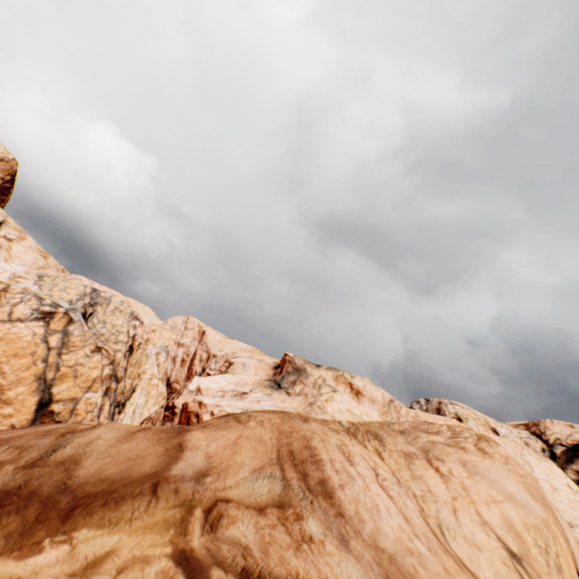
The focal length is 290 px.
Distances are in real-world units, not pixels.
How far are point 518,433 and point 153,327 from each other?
94405mm

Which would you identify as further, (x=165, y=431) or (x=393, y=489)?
(x=393, y=489)

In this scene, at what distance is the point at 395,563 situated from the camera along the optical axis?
4242 mm

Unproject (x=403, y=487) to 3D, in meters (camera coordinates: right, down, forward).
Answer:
(2.63, 4.55, 6.66)

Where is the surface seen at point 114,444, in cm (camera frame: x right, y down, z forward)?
(-294, 261, 486)

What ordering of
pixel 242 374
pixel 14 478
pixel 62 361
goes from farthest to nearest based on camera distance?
pixel 242 374, pixel 62 361, pixel 14 478

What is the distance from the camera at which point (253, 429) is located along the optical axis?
22.0 feet

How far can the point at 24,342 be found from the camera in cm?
2438

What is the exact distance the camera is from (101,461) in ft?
14.4

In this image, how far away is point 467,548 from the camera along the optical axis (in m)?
5.49

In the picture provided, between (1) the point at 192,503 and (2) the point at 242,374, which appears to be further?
(2) the point at 242,374

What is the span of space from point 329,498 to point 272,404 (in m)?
26.4

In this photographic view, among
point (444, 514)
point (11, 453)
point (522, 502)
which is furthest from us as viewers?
point (522, 502)

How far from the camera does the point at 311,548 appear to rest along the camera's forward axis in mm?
4062

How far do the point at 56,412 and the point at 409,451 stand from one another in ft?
101

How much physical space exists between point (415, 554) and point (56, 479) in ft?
17.8

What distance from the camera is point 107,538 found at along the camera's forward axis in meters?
3.66

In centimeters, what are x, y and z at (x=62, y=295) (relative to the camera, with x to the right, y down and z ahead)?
(-2216, 58, 2831)

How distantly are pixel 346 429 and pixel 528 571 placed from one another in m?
5.10

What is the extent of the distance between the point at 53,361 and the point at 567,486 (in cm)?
4789

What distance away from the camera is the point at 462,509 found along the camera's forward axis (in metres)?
6.35

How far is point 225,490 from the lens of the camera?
15.3ft

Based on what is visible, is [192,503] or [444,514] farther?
[444,514]
